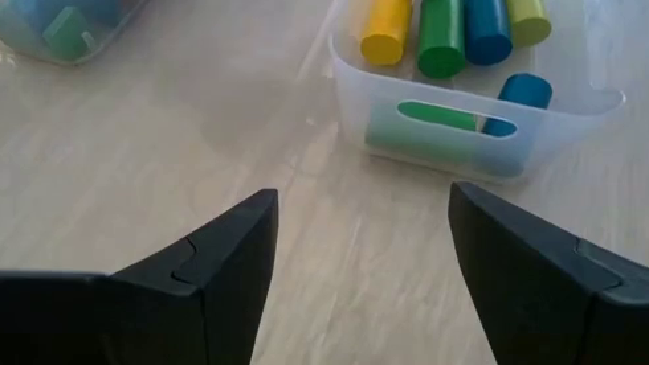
If I'm looking into the lens and want the green block at (62, 33) moved next to the yellow cylinder at (387, 27), do I move it to my left or right?

left

Counting items across the picture from one side, which side, left or right, should you count from for the green block at (62, 33) to be counted before the yellow cylinder at (387, 27)?

left

